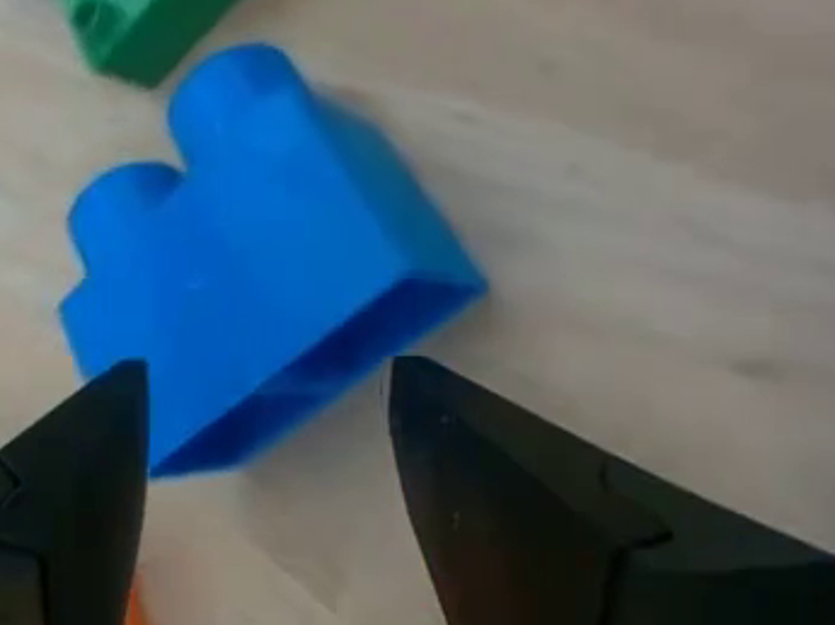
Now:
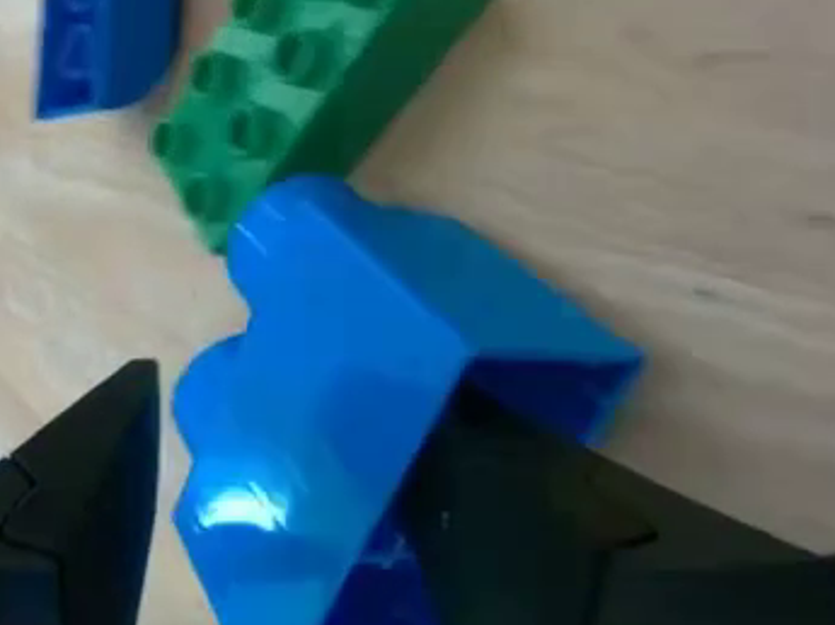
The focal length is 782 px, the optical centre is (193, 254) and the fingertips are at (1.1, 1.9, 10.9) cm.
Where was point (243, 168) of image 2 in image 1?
out of view
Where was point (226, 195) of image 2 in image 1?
[111, 17]
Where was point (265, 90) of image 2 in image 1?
out of view
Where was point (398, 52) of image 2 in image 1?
out of view
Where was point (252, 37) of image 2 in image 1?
out of view
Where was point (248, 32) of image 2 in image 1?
out of view
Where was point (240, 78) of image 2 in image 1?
out of view
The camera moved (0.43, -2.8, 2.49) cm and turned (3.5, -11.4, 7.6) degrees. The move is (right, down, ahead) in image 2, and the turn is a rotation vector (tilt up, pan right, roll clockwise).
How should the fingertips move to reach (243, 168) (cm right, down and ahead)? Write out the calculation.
Match in image 1: out of view, so can't triangulate
Depth ≈ 14.0 cm
Right of the camera = (x − centre x) × depth ÷ focal length = (243 − 193) × 14.0 ÷ 782 = 0.9 cm
Down from the camera = (y − centre y) × depth ÷ focal length = (168 − 254) × 14.0 ÷ 782 = -1.5 cm
Offset = (right, down, depth) − fingertips = (0.9, -1.5, 14.0) − (1.1, 1.9, 10.9) = (-0.2, -3.4, 3.1) cm
Between the fingers? no
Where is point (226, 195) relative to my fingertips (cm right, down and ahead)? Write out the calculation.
Match in image 1: (111, 17)
Lens distortion: small
With the camera's turn undone = (111, 17) rotated by (-3.5, 11.4, -7.6) degrees = (240, 72)
Shift in y = 72 − 195 = -123 px
Pixels from centre = 72 − 254 = -182 px
Depth = (focal length × move down − pixels from centre × move ahead) ÷ shift = (782 × (-2.8) − (-182) × 2.49) ÷ (-123) = (-2189.6 − (-453.18)) ÷ (-123) = -1736.42 ÷ (-123) = 14.1 cm
Right of the camera = (x − centre x) × depth ÷ focal length = (226 − 193) × 14.1 ÷ 782 = 0.6 cm
Down from the camera = (y − centre y) × depth ÷ focal length = (195 − 254) × 14.1 ÷ 782 = -1.1 cm
Offset = (right, down, depth) − fingertips = (0.6, -1.1, 14.1) − (1.1, 1.9, 10.9) = (-0.5, -3.0, 3.2) cm
Between the fingers? no
